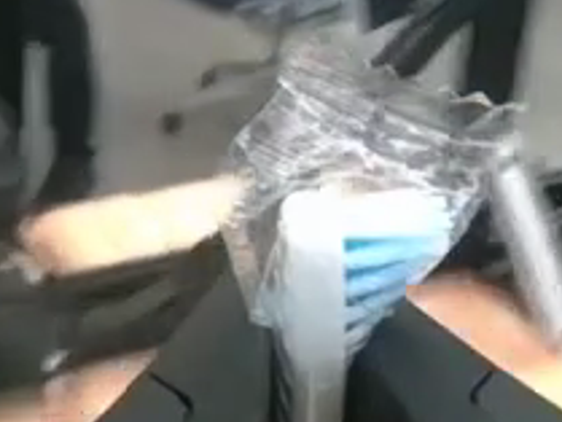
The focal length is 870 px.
Input: The wrapped toothbrush located at column 299, row 331 is how far from the camera?
a: 4 centimetres
b: 8 centimetres
Output: b
Input: Now find how far the wrapped toothbrush located at column 299, row 331 is from the surface at column 329, row 407. Round it.
Output: 1 centimetre
Input: How far away from the viewer does the surface at column 466, row 420 sit?
a: 7 centimetres
b: 4 centimetres
Output: a
Input: depth of the surface at column 391, row 232
a: 8 centimetres
b: 5 centimetres
Output: a
Input: What is the Euclidean distance between the surface at column 455, row 262 and the surface at column 176, row 216?
a: 68 centimetres
b: 22 centimetres
c: 38 centimetres
Output: b
Input: Nearer to camera: the surface at column 44, row 184, or the surface at column 176, row 216?
a: the surface at column 176, row 216
b: the surface at column 44, row 184
Output: a
Input: How far off is the surface at column 466, row 420 from the surface at column 44, row 184?
a: 446 centimetres
b: 224 centimetres
Output: b
Input: Is the surface at column 329, row 407 nearer the camera than the surface at column 455, row 262, or is it the reverse?
a: the surface at column 455, row 262
b: the surface at column 329, row 407
Output: b
